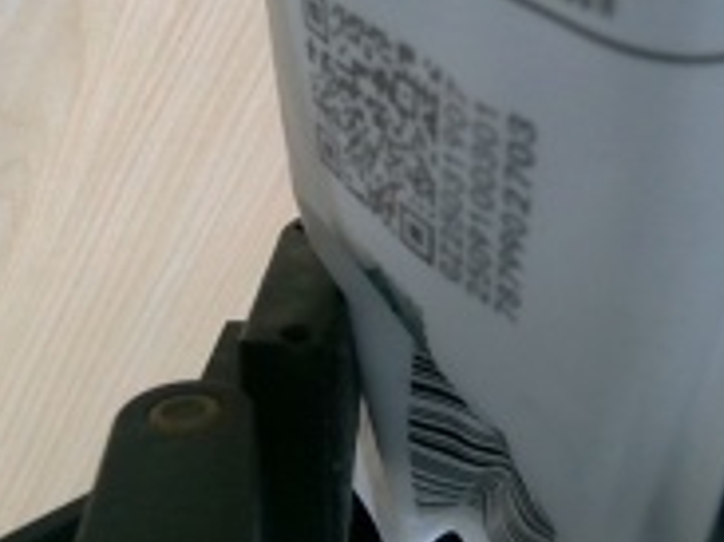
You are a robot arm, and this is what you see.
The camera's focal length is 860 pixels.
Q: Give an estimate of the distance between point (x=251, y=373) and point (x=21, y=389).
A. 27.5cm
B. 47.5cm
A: A. 27.5cm
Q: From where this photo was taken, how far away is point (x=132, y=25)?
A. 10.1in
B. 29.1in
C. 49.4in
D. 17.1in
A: A. 10.1in
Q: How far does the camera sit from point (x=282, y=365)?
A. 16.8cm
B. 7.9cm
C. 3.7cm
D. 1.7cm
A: B. 7.9cm
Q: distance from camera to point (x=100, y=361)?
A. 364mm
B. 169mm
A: A. 364mm
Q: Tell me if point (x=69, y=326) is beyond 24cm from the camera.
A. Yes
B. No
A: A. Yes
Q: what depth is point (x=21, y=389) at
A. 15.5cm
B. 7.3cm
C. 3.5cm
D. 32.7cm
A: D. 32.7cm
